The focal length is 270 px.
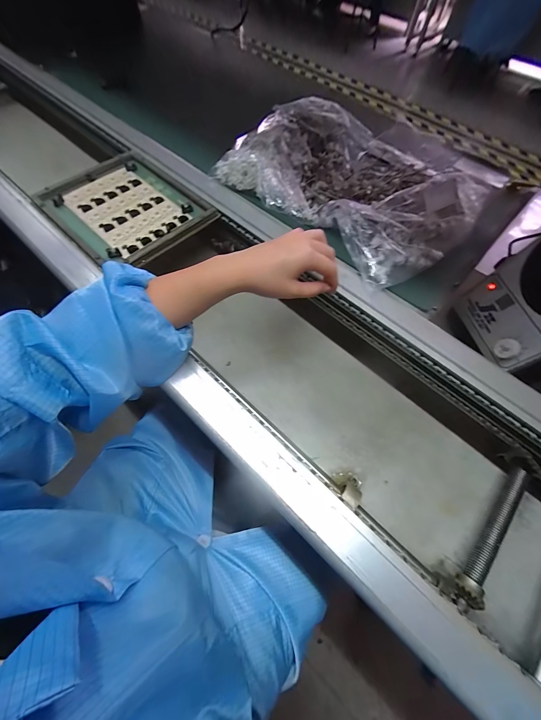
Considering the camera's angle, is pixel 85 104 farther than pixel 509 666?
Yes

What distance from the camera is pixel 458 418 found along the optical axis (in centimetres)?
41.2

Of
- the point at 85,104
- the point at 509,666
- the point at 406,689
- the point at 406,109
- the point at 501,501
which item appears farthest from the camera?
the point at 406,109

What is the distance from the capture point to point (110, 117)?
1.964ft

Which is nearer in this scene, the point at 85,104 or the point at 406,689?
the point at 85,104

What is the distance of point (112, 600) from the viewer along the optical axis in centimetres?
23.0

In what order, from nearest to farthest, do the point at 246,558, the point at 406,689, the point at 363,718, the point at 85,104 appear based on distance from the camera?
the point at 246,558 → the point at 85,104 → the point at 363,718 → the point at 406,689

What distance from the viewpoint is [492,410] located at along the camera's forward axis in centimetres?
33.5

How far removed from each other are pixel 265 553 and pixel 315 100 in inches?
31.76

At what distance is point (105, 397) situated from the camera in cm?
28.3

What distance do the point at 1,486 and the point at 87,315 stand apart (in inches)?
6.85

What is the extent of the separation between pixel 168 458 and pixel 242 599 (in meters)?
0.245

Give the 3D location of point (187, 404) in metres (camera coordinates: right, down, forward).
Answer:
(-0.094, 0.051, 0.312)

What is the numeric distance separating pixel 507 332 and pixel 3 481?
0.615 meters

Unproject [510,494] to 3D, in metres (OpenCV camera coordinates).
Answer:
(0.304, 0.170, 0.348)

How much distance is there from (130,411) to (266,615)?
0.841 m

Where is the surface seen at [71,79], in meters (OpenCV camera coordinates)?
(-0.432, -0.609, 0.597)

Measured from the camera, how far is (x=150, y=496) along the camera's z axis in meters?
0.454

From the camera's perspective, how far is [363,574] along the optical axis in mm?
248

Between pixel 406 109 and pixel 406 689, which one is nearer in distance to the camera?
pixel 406 689

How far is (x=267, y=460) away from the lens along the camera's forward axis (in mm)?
286

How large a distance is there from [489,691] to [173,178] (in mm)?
767

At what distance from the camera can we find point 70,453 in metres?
0.319
